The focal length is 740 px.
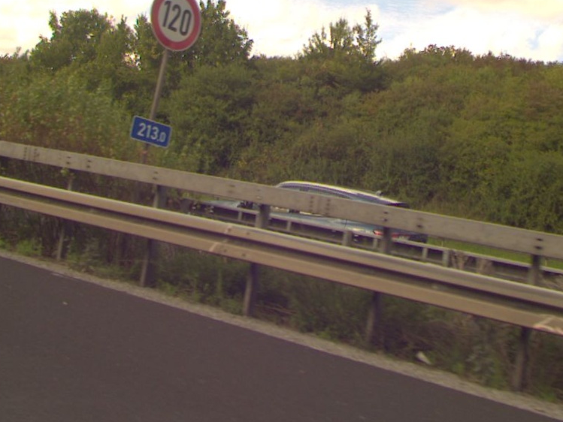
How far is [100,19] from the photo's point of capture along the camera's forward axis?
212 ft

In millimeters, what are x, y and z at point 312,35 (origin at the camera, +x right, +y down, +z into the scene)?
(2139, -11644, 50440)

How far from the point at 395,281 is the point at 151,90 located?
155 ft

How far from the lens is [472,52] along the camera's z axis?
5716 cm

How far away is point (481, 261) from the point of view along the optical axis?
860cm

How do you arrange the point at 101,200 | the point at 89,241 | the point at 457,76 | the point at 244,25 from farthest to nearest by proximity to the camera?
the point at 244,25 > the point at 457,76 > the point at 89,241 > the point at 101,200

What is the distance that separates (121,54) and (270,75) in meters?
17.8

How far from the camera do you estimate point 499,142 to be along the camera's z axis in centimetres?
3378

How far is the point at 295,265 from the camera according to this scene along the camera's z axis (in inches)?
265

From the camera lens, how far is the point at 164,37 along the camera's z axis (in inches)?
334

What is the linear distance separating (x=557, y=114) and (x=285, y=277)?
2989cm

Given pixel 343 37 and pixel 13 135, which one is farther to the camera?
pixel 343 37

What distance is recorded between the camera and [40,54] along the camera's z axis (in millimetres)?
61234

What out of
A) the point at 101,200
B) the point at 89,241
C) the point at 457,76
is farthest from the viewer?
the point at 457,76

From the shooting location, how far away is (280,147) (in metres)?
41.4

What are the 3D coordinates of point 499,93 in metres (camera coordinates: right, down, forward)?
(11.90, -6.16, 39.99)

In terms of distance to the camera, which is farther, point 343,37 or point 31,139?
point 343,37

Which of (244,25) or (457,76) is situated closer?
(457,76)

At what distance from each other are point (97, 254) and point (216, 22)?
4379cm

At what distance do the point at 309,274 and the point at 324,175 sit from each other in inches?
1244

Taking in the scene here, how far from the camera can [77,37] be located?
65.1 meters

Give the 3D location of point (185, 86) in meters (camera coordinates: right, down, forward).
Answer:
(-5.89, -7.35, 45.22)

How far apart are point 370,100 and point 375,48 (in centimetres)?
440
